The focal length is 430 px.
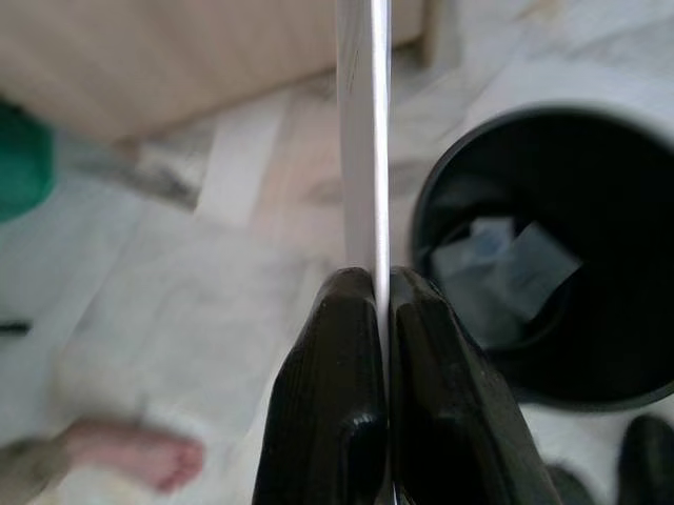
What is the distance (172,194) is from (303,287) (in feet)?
1.046

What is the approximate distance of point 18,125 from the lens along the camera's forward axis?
83.5 centimetres

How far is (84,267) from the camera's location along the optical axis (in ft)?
2.734

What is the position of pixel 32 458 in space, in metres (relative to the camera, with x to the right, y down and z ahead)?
(-0.427, 0.285, 0.596)

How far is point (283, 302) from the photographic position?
73.4cm

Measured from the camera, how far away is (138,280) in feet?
2.655

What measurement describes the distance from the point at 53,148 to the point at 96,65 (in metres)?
0.450

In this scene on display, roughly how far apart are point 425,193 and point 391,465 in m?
0.369

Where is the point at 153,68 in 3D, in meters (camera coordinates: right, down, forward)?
(-0.243, -0.238, 0.555)

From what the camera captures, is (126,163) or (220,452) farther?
(126,163)

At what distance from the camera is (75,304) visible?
2.720 ft

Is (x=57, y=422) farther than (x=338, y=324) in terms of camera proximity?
Yes

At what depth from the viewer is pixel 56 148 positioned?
0.867 meters

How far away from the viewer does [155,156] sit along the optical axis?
829 mm

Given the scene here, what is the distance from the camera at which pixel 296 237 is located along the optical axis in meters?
0.751

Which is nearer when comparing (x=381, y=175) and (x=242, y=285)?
(x=381, y=175)

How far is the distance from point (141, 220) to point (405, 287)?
2.768ft
